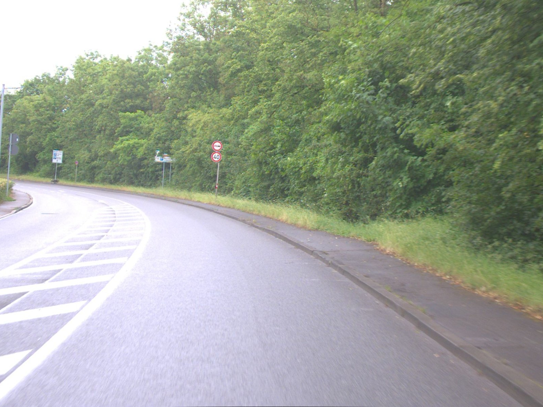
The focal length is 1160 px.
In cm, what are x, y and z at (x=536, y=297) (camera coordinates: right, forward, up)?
(307, 1349, -108)

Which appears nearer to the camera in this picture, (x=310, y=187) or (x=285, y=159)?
(x=310, y=187)

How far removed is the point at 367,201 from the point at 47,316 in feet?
81.5

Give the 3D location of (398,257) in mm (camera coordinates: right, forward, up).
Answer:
(2446, 22391, -1035)

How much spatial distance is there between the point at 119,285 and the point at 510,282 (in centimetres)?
578

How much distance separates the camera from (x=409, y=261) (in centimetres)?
2131

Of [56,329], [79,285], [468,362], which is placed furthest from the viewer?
[79,285]

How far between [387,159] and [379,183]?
1.92 m

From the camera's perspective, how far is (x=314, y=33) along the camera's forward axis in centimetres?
4897

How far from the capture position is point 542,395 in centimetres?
802

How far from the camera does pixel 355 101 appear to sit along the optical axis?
117 ft

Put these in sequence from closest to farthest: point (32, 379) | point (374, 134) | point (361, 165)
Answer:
point (32, 379)
point (374, 134)
point (361, 165)

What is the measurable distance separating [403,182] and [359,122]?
344cm

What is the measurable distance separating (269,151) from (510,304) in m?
43.8

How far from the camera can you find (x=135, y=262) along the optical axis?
71.7 ft

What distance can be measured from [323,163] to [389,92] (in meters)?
15.6

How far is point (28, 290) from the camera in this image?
16.1 metres

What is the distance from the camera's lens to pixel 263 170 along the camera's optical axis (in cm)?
5996

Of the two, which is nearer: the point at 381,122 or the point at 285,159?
the point at 381,122

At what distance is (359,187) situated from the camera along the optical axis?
36550mm

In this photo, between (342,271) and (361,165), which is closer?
(342,271)

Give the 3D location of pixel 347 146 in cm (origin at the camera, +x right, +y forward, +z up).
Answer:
(240, 3661, 178)

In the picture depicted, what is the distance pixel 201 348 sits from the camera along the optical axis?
10.8m
